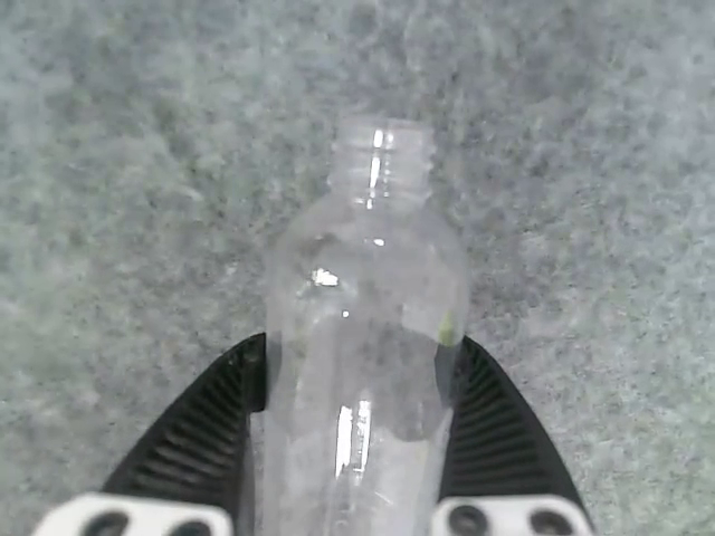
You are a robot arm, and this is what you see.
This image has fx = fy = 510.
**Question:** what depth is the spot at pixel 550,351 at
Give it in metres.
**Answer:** about 0.155 m

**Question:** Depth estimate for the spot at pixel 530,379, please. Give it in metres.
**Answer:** about 0.157 m

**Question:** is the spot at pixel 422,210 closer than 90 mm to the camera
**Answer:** no

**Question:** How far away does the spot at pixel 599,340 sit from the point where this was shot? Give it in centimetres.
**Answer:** about 15.7 cm

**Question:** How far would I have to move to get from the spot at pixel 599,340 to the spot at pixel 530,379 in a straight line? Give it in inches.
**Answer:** about 1.0 in

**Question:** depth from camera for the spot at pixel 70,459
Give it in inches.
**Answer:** about 5.6 in

